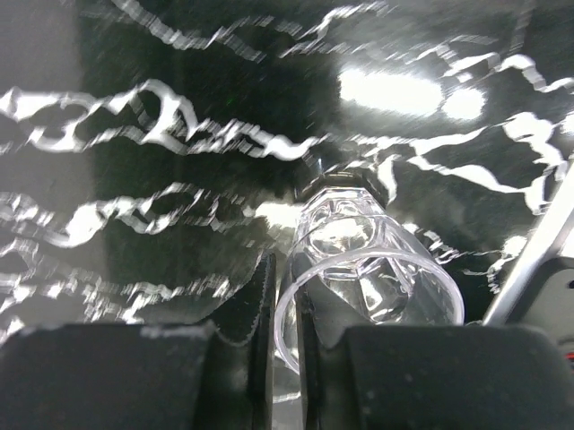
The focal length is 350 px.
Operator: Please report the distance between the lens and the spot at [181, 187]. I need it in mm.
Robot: 173
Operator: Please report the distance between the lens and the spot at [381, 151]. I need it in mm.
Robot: 162
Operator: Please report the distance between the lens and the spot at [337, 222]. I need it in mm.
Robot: 159
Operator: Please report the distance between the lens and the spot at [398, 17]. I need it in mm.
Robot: 137
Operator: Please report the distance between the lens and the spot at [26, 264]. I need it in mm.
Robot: 199
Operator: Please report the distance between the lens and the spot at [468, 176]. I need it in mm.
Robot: 167
